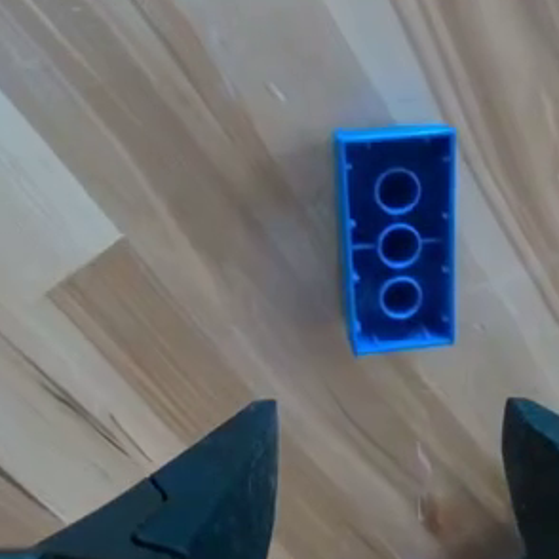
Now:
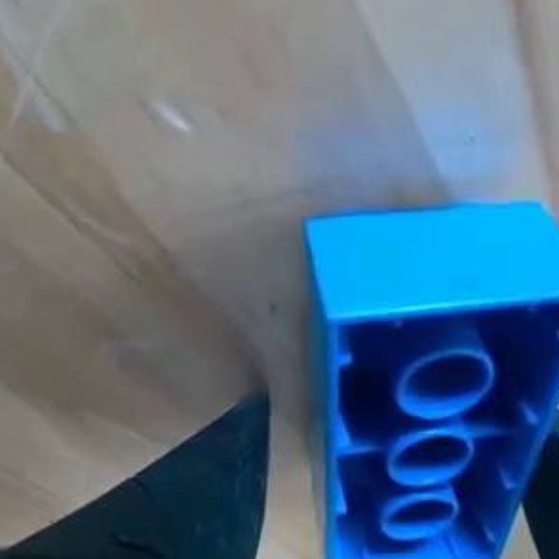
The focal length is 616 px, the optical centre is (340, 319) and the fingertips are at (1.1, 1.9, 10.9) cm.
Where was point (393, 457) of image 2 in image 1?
[380, 245]
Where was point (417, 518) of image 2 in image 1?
[400, 301]
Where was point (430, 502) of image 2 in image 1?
[406, 285]
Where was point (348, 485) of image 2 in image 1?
[361, 260]
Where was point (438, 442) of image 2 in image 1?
[401, 235]
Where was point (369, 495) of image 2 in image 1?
[372, 266]
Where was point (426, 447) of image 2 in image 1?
[395, 241]
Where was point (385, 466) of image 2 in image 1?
[376, 252]
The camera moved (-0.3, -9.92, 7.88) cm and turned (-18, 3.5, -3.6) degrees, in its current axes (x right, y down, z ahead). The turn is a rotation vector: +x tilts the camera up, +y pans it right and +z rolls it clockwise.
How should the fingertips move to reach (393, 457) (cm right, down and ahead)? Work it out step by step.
Same point in image 1: (380, 245)
Lens distortion: small
Without the rotation = (380, 245) rotated by (18, -3.5, 3.6) degrees = (355, 36)
Shift in y = 36 - 457 = -421 px
Pixels from centre = 36 - 319 = -283 px
Depth = (focal length * move down - pixels from centre * move ahead) / shift = (616 * (-9.92) - (-283) * 7.88) / (-421) = (-6110.72 - (-2230.04)) / (-421) = -3880.68 / (-421) = 9.2 cm
Right of the camera = (x - centre x) * depth / focal length = (393 - 340) * 9.2 / 616 = 0.8 cm
Down from the camera = (y - centre y) * depth / focal length = (457 - 319) * 9.2 / 616 = 2.1 cm
Offset = (right, down, depth) - fingertips = (0.8, 2.1, 9.2) - (1.1, 1.9, 10.9) = (-0.3, 0.2, -1.7) cm
Would closing now pinch that exact spot? yes
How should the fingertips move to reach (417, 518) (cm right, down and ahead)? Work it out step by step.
Same point in image 1: (400, 301)
Lens distortion: small
Without the rotation = (400, 301) rotated by (18, -3.5, 3.6) degrees = (372, 102)
Shift in y = 102 - 518 = -416 px
Pixels from centre = 102 - 319 = -217 px
Depth = (focal length * move down - pixels from centre * move ahead) / shift = (616 * (-9.92) - (-217) * 7.88) / (-416) = (-6110.72 - (-1709.96)) / (-416) = -4400.76 / (-416) = 10.6 cm
Right of the camera = (x - centre x) * depth / focal length = (417 - 340) * 10.6 / 616 = 1.3 cm
Down from the camera = (y - centre y) * depth / focal length = (518 - 319) * 10.6 / 616 = 3.4 cm
Offset = (right, down, depth) - fingertips = (1.3, 3.4, 10.6) - (1.1, 1.9, 10.9) = (0.2, 1.5, -0.3) cm
Would closing now pinch that exact spot? maybe
